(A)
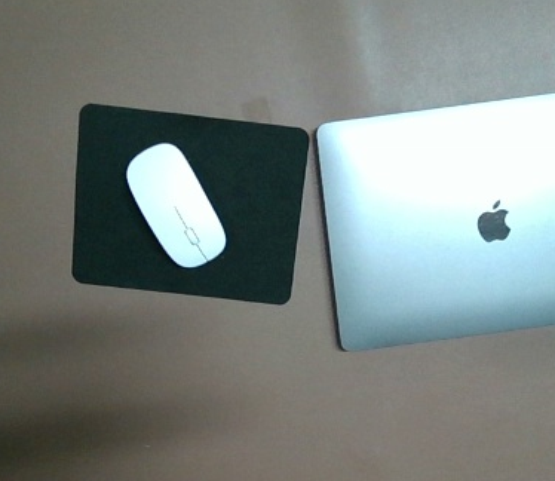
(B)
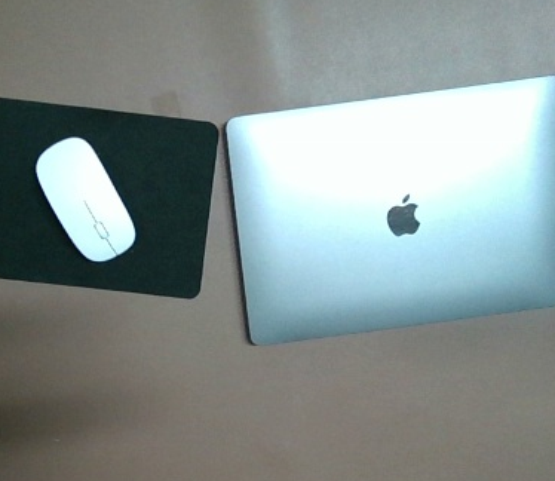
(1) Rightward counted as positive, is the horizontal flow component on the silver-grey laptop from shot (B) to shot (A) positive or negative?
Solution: positive
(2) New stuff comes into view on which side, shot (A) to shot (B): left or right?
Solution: right
